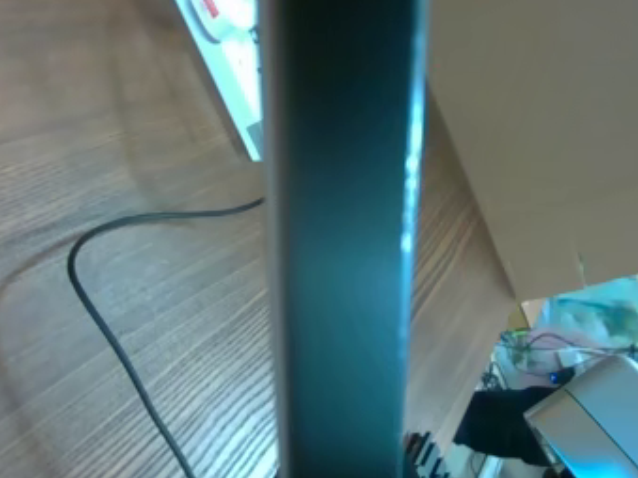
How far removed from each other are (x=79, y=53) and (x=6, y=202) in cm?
12.4

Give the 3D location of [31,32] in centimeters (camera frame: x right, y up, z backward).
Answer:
(-18.2, 13.0, -40.0)

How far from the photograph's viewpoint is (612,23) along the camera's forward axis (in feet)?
2.293

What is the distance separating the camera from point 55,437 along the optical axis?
0.344m

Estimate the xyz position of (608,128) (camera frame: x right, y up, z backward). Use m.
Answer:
(0.365, 0.138, -0.752)

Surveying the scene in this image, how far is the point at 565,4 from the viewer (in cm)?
71.4

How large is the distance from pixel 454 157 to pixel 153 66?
1.654 ft

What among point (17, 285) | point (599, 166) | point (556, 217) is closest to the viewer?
point (17, 285)

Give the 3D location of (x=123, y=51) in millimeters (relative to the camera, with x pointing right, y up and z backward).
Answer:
(-141, 135, -453)

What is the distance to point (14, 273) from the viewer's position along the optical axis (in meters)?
0.351

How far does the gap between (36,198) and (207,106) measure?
0.581 feet

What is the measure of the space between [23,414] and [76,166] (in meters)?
0.156

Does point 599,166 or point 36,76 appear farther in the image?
point 599,166

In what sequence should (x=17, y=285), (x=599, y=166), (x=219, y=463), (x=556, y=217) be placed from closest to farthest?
(x=17, y=285), (x=219, y=463), (x=599, y=166), (x=556, y=217)

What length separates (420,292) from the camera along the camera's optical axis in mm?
697

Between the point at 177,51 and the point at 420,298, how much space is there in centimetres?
37.2

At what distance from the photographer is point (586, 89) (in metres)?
0.743

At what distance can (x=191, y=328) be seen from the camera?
436 mm

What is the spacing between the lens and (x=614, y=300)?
226.8cm

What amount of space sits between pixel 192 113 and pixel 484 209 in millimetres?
522

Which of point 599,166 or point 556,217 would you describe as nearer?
point 599,166

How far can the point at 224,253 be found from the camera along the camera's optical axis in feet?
1.568

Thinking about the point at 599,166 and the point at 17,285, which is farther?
the point at 599,166
